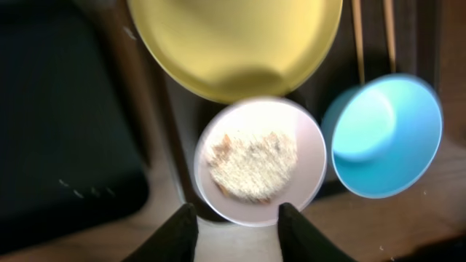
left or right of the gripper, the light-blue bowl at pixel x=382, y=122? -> right
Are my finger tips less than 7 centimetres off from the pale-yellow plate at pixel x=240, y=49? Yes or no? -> No.
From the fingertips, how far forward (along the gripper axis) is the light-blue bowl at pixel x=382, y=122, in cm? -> 16.8
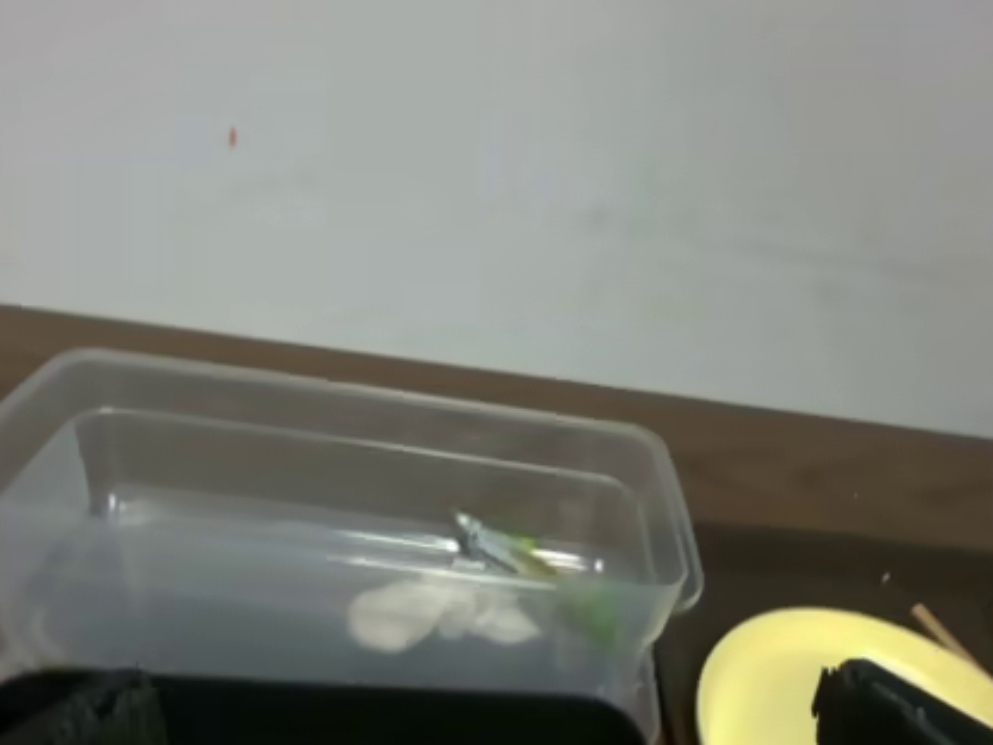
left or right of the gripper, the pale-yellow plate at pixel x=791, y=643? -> right
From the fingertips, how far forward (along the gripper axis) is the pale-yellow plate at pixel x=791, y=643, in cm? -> 25.0
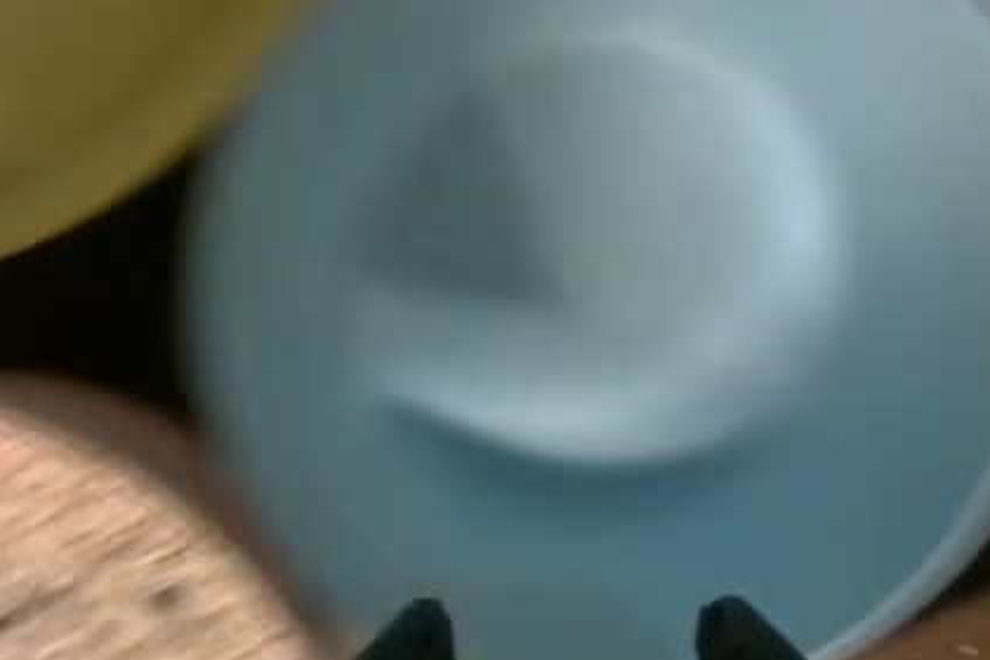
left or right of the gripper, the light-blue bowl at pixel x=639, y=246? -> right
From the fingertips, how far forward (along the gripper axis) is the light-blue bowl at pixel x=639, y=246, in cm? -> 6.7
